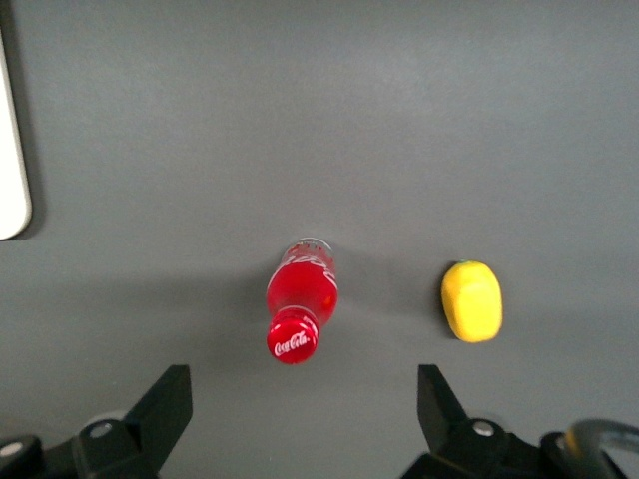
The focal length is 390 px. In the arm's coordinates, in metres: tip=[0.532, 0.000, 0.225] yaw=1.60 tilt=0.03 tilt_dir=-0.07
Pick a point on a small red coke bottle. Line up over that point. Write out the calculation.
Small red coke bottle: at (303, 284)
Spot straight below the gripper: (307, 320)
Offset right in the picture ≈ -0.006 m
Offset up in the picture ≈ 0.007 m
Picture right, in the arm's axes = (cos(yaw), sin(yaw)) = (cos(1.60), sin(1.60)) = (-0.029, 1.000)
Picture up, in the arm's axes = (-sin(yaw), cos(yaw)) = (-1.000, -0.029)
Move = offset right × picture right + offset up × picture up = -0.006 × (-0.029, 1.000) + 0.007 × (-1.000, -0.029) = (-0.007, -0.006) m
Goal = tip + move = (0.532, 0.000) + (-0.007, -0.006) = (0.525, -0.006) m
Length of the move = √((-0.007)² + (-0.006)²) = 0.009 m
Lined up before the move (within 0.02 m)? 0.009 < 0.02, so yes
